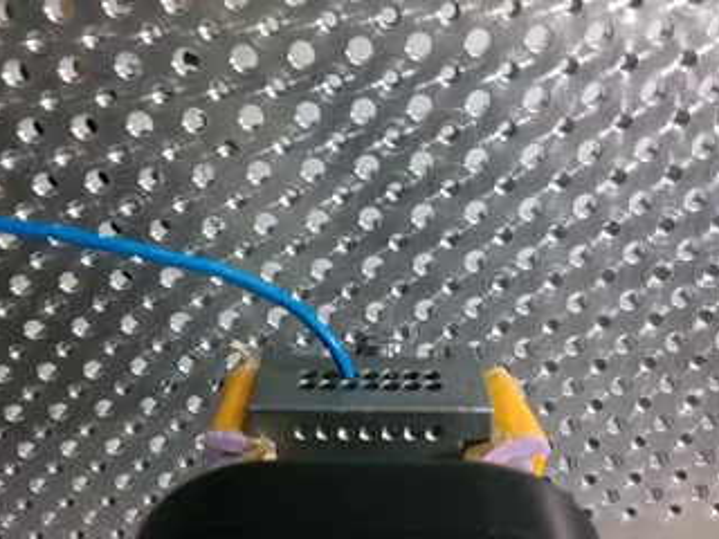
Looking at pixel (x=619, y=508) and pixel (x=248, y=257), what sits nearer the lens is pixel (x=248, y=257).
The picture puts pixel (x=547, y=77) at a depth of 23.5 centimeters.
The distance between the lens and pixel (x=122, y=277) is 27.2 centimeters.
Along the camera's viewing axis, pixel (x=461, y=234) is 25.8 centimeters out.
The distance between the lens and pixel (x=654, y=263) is 26.1 centimeters.
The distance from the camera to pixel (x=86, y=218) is 26.0 centimeters.
